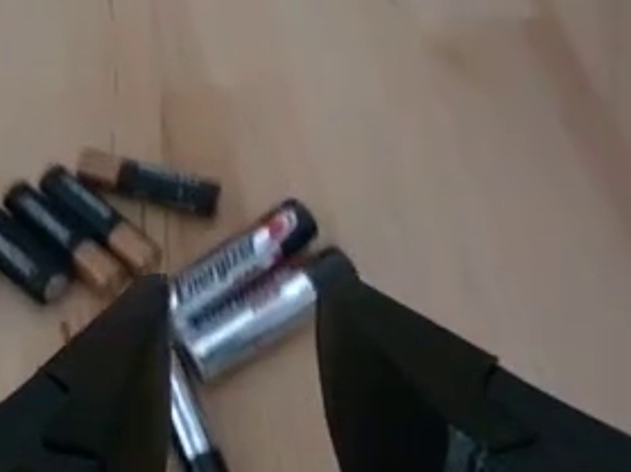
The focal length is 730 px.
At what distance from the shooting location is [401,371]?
0.253ft

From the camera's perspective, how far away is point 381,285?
210mm

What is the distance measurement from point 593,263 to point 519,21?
0.302 ft

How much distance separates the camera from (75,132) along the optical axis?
22.2 cm

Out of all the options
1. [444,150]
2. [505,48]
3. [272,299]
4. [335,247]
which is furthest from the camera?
[505,48]

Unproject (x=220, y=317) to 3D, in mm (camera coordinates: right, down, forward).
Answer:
(-25, 21, 187)

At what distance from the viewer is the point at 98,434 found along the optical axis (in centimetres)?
6.0

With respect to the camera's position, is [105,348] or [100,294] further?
[100,294]

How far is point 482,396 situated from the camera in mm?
73

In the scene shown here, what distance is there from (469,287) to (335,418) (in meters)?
0.12

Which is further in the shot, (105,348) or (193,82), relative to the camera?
(193,82)

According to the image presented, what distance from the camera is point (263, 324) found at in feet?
0.61

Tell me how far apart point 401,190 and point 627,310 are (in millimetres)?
66

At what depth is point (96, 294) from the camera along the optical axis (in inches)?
7.70

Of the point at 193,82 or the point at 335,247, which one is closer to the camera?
the point at 335,247

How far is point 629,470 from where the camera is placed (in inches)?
1.92

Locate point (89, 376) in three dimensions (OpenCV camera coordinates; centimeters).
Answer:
(-2.2, 1.4, 7.1)

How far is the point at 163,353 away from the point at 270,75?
16.9 centimetres

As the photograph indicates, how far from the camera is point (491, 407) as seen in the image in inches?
2.79

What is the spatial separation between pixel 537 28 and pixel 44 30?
0.559 feet

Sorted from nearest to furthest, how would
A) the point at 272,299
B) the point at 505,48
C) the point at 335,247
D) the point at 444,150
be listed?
the point at 272,299 → the point at 335,247 → the point at 444,150 → the point at 505,48

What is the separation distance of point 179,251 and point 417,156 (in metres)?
0.08

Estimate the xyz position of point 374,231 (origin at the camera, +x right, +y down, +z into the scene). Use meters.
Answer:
(0.016, -0.002, 0.218)
